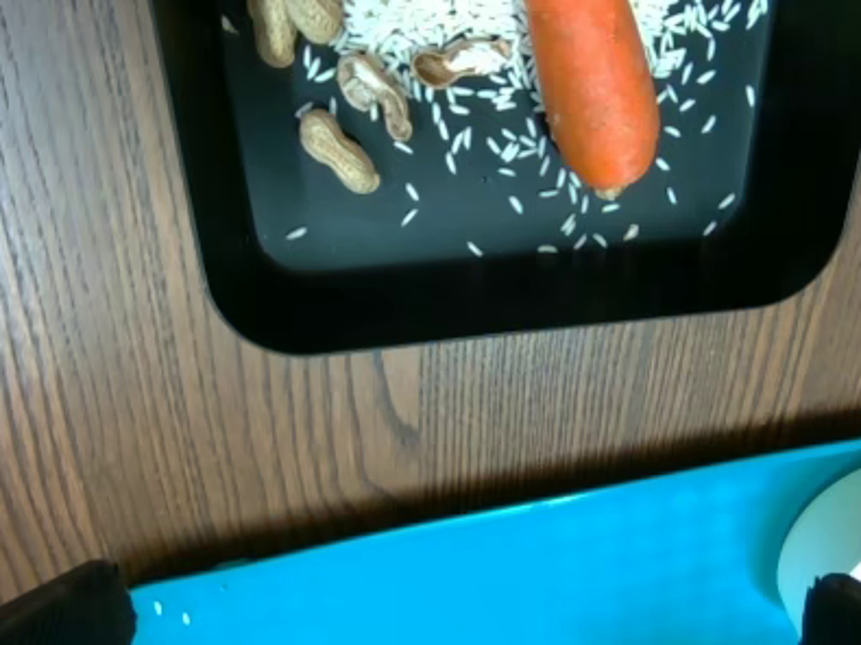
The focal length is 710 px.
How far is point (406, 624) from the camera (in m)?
0.304
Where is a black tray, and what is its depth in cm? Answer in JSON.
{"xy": [376, 284], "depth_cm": 22.9}
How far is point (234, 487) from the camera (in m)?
0.260
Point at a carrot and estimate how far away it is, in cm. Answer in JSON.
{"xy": [589, 51], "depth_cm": 18.6}
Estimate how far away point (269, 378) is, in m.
0.244
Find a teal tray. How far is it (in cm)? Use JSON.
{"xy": [570, 617], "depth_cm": 32.3}
